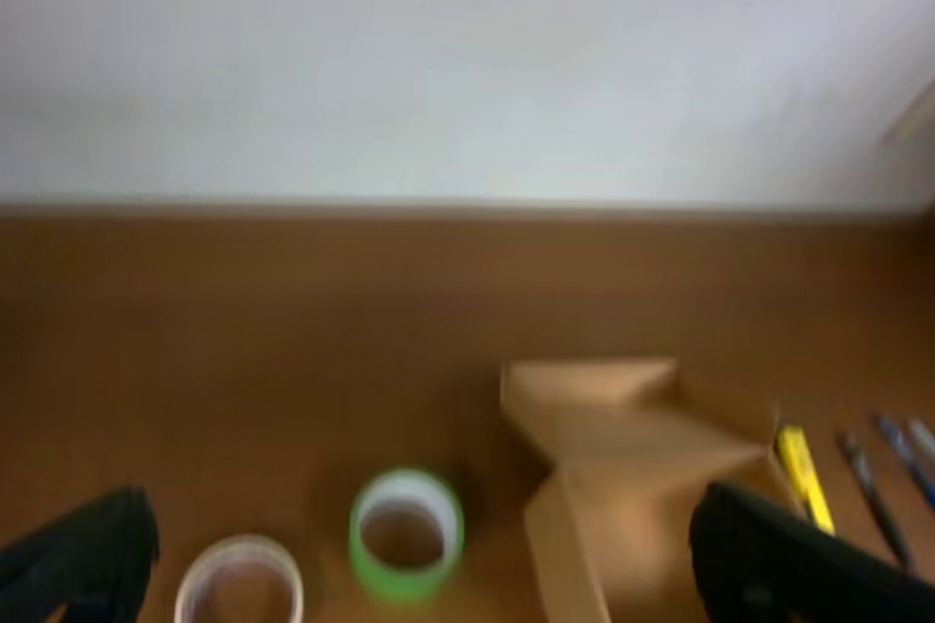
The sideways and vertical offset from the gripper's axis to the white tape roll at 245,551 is 14.6 cm left and 28.9 cm down.
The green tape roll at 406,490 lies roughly 40.3 cm from the fingertips.
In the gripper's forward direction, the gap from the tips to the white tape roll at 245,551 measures 24.0 cm.
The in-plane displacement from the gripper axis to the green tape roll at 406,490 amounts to 2.1 cm left and 27.6 cm down.
